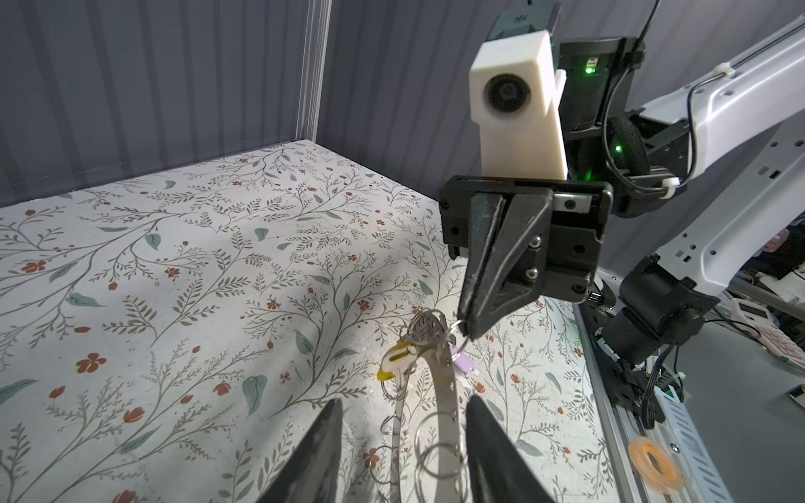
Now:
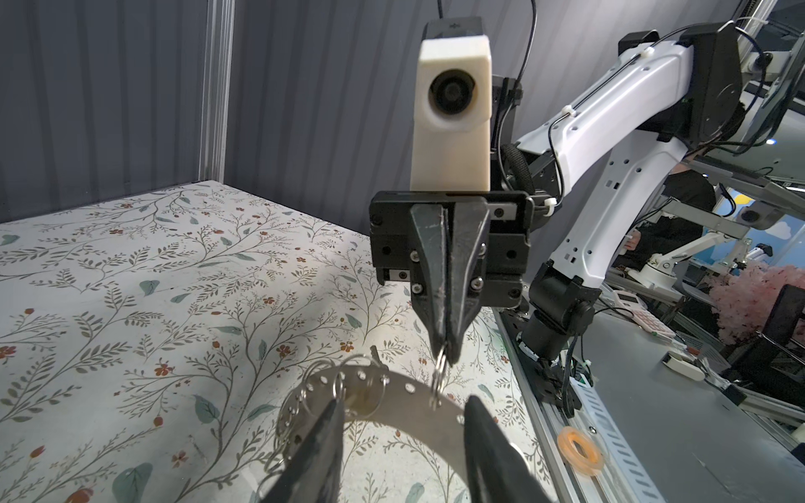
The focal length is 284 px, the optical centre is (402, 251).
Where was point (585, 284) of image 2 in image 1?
[698, 289]
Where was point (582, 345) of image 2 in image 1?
[677, 355]
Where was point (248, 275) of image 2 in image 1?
[336, 232]
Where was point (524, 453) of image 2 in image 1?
[587, 450]
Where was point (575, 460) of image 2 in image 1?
[647, 473]
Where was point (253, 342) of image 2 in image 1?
[339, 293]
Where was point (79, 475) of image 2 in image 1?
[222, 373]
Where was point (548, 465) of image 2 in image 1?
[614, 468]
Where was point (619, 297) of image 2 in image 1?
[740, 308]
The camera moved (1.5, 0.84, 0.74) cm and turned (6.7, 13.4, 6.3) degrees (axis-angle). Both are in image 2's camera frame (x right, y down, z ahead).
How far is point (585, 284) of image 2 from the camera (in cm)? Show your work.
Same point in image 1: (698, 289)
Lens distortion: small
With the camera's turn undone = (698, 289) rotated by (-6.7, -13.4, -6.3) degrees = (591, 289)
Parallax in x = 591 − 585 = 6 px, too small to triangulate
Depth ≈ 39.0 cm
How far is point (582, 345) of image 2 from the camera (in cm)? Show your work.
Same point in image 1: (677, 355)
Lens distortion: small
With the camera's turn undone = (677, 355) rotated by (-6.7, -13.4, -6.3) degrees = (588, 349)
Parallax in x = 588 − 582 = 6 px, too small to triangulate
Depth ≈ 56.5 cm
